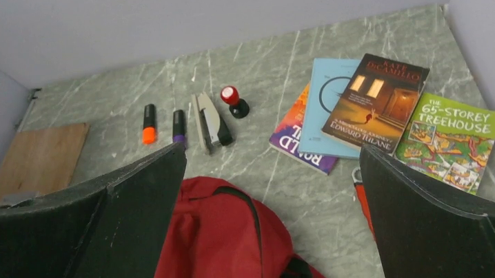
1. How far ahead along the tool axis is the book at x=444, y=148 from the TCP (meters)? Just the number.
0.191
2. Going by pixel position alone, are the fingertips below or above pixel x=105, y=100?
Below
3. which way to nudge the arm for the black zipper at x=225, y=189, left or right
left
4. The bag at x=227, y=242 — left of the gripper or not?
Yes
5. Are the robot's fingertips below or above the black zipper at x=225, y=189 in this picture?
Above
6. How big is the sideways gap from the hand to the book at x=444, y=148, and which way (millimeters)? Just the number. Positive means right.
272
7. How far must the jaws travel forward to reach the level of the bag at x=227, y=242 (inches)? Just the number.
2.3
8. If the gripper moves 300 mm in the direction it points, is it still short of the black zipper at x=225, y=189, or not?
No
